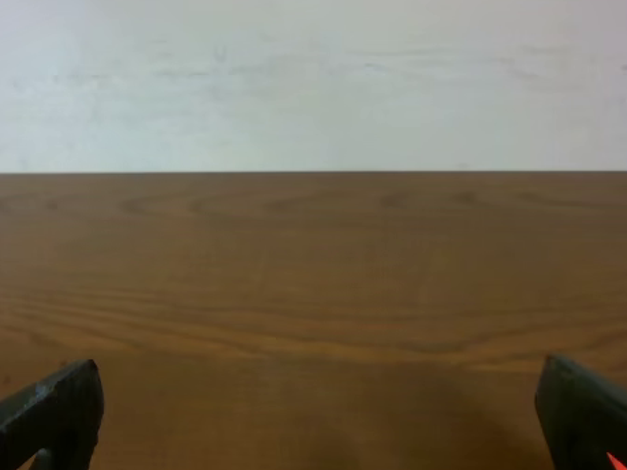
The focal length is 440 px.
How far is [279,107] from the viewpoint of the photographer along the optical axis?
57.6 cm

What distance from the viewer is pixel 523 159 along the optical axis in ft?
1.848

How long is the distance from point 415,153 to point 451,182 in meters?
0.060

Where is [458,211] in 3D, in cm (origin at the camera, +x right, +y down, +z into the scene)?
(16.3, -2.7, 49.8)

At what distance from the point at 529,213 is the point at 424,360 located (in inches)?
10.03

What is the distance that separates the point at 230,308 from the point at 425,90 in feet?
1.167

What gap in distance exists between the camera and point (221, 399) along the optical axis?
11.69 inches

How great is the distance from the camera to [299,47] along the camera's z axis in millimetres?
537

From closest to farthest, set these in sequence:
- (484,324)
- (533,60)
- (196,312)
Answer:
(484,324) < (196,312) < (533,60)

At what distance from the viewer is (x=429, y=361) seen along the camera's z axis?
0.315 meters

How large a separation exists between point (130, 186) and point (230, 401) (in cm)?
41.4

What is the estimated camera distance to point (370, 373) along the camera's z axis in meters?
0.308

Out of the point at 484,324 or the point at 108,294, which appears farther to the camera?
the point at 108,294

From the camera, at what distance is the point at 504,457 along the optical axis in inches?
9.87

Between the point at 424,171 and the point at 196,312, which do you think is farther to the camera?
the point at 424,171

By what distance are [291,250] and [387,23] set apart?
11.38 inches

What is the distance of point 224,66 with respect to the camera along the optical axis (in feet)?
1.842

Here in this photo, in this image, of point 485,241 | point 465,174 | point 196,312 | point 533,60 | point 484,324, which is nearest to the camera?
point 484,324

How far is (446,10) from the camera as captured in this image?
49.6cm

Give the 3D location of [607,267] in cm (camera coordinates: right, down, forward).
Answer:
(26.3, 2.9, 39.2)

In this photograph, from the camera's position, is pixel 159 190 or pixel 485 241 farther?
pixel 159 190

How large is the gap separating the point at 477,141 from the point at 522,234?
163mm

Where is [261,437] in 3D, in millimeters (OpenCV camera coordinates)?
(-32, 124, 271)
